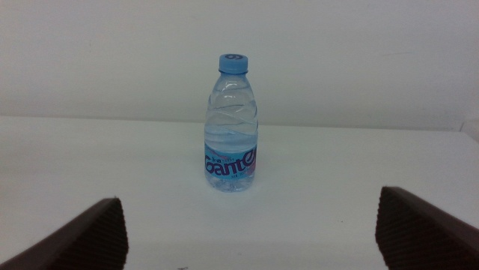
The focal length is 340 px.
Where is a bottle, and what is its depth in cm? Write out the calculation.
Pixel: (232, 121)
Opposite edges: (205, 123), (257, 123)
Span in pixels = 257 - 205 = 52 px
Physical span ≈ 6.2 cm
Distance from the camera = focal length * physical span / span in pixels = 340 * 6.2 / 52 = 40.5 cm
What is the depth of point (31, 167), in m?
0.458
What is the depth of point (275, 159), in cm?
51.8
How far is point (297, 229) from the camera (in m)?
0.388
